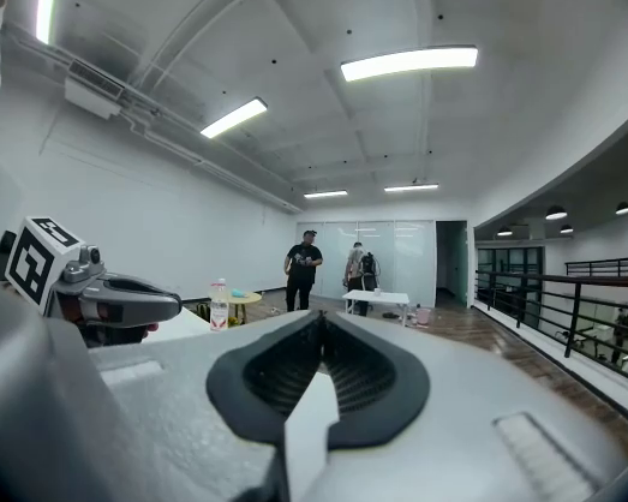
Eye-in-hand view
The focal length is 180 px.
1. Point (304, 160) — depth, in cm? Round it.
Maybe 421 centimetres.
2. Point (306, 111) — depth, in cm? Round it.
Maybe 249 centimetres.
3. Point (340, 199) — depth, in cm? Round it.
Maybe 536 centimetres.
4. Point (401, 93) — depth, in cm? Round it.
Maybe 185 centimetres.
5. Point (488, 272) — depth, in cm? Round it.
Maybe 337 centimetres.
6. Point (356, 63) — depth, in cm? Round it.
Maybe 96 centimetres.
